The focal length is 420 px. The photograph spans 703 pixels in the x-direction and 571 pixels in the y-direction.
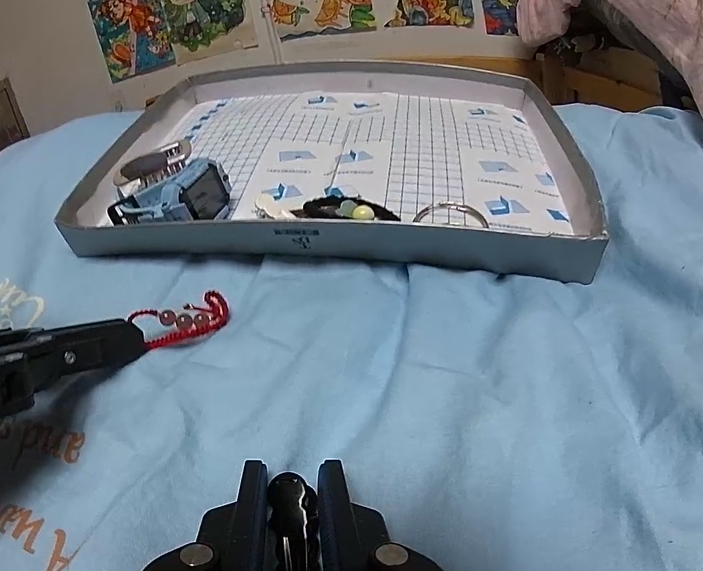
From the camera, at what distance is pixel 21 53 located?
1014 millimetres

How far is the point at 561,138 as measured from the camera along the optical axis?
0.281 m

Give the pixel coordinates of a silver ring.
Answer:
(448,215)

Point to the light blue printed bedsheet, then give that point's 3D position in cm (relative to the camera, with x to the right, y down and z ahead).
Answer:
[523,418], at (5.8, 4.1, 12.7)

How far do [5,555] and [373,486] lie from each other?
0.135 metres

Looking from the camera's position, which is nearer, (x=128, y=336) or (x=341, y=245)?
(x=128, y=336)

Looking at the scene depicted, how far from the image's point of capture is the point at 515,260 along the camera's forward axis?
0.205 meters

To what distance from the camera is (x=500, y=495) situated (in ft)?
0.347

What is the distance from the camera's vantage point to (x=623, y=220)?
20.9 centimetres

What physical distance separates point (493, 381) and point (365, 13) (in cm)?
110.9

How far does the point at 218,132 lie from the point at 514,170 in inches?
9.66

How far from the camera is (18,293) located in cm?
23.4

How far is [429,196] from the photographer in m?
0.264

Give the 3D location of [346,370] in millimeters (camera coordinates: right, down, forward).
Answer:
(-2, 33, 161)

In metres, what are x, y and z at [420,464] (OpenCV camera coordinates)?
(0.022, 0.053, 0.119)

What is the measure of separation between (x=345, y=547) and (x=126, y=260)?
9.54 inches

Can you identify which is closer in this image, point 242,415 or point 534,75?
point 242,415

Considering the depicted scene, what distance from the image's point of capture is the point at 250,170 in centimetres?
29.8

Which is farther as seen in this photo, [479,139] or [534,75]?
[534,75]
